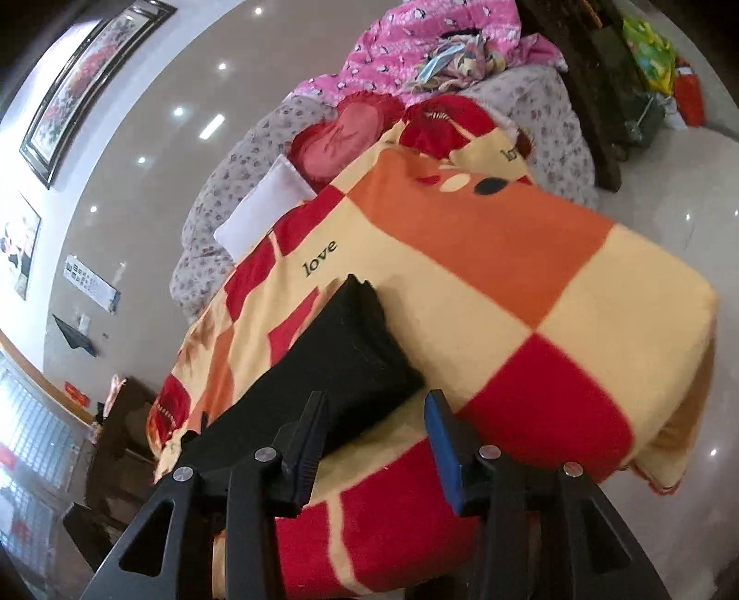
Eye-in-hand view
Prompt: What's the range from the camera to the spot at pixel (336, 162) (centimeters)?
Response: 79.7

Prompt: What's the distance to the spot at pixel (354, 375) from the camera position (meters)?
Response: 0.150

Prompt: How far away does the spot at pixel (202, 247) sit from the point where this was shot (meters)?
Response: 0.998

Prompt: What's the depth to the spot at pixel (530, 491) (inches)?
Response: 2.4

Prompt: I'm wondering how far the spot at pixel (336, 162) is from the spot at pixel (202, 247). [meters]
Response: 0.650

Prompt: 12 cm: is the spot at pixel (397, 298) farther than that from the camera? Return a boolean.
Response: true

